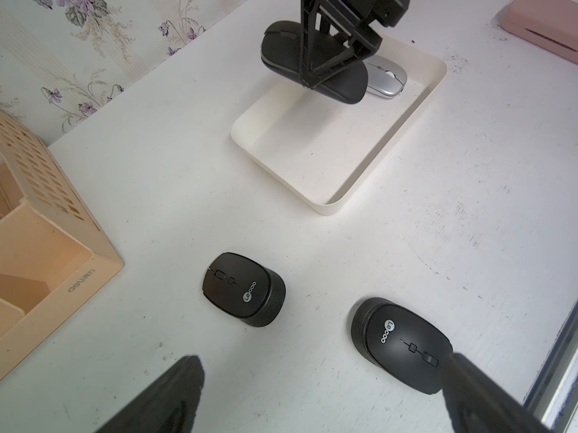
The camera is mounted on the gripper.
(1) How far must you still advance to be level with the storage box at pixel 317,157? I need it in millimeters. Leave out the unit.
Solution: 295
